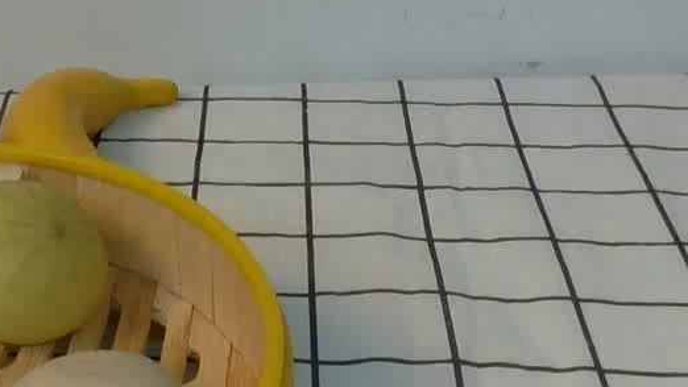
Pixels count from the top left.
Q1. I need to know which of the point at column 92, row 102 and the point at column 436, row 336 is farther from the camera.
A1. the point at column 92, row 102

Q2. Now find how far the point at column 436, row 336 is from the point at column 657, row 105.
A2. 22.3 cm

Q3. which one is more distant the point at column 162, row 25 or the point at column 406, row 278
A3. the point at column 162, row 25

Q4. What is the depth value of the point at column 657, row 105?
A4. 59.3 cm

Q5. Range to the point at column 662, row 369?
A5. 41.8 cm

Q6. What's the distance from my viewpoint to the point at column 394, row 149?
A6. 54.3 cm

Q7. Could you work out the distance between the point at column 92, row 102 and the point at column 406, row 278?
A7. 17.0 cm

